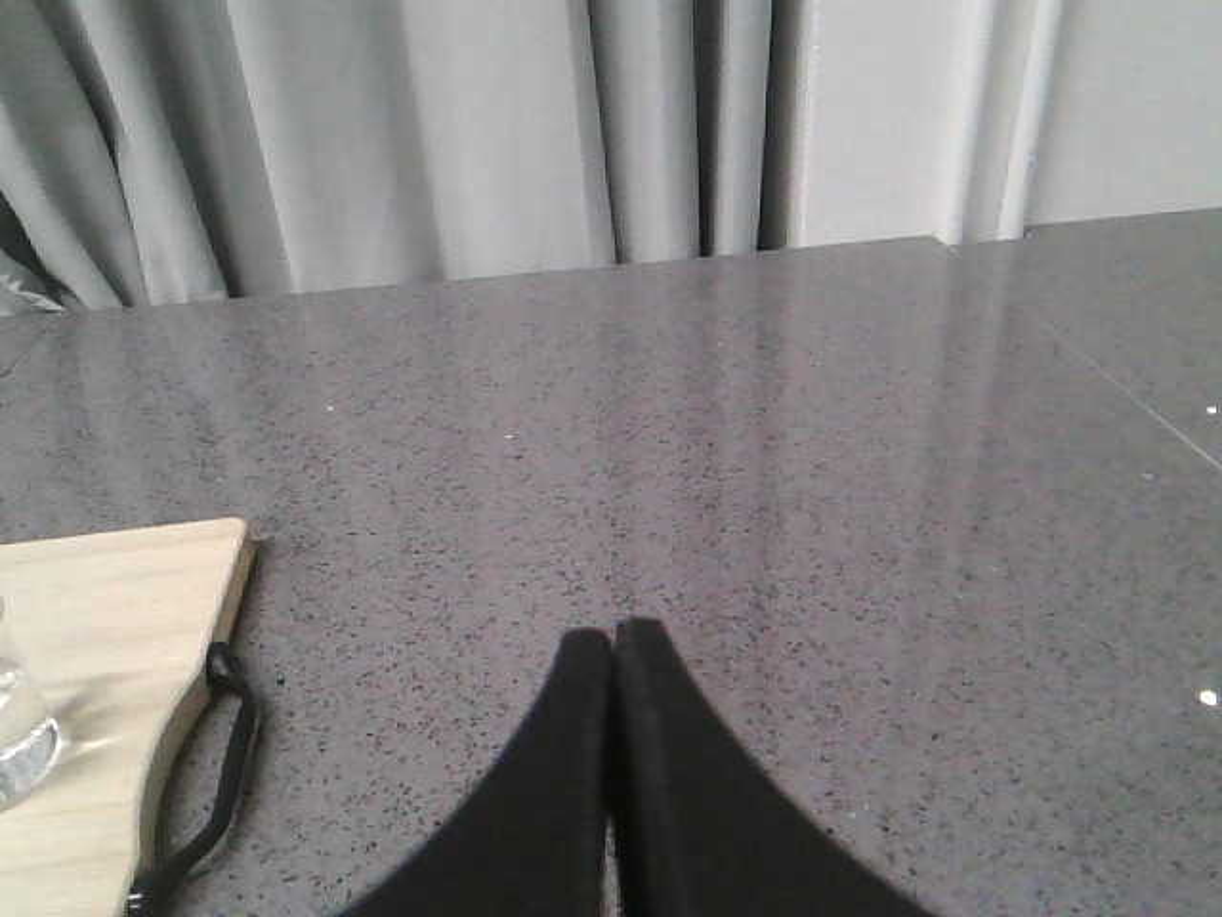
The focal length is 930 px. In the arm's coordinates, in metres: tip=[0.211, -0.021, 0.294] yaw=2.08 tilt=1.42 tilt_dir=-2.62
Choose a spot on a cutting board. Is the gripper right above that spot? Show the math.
Cutting board: pixel (117, 612)
Spot straight below the gripper: below the image
Error right in the image ≈ -0.213 m
Error up in the image ≈ 0.217 m
Image right, in the arm's axes = (cos(yaw), sin(yaw)) = (cos(2.08), sin(2.08)) = (-0.487, 0.873)
Image up, in the arm's axes = (-sin(yaw), cos(yaw)) = (-0.873, -0.487)
Move = error right · image right + error up · image up = -0.213 · (-0.487, 0.873) + 0.217 · (-0.873, -0.487) = (-0.086, -0.292) m
New position = tip + move = (0.211, -0.021) + (-0.086, -0.292) = (0.125, -0.313) m
Distance to move = √((-0.086)² + (-0.292)²) = 0.304 m
Lined up (within 0.02 m)? 0.304 ≥ 0.02, so no
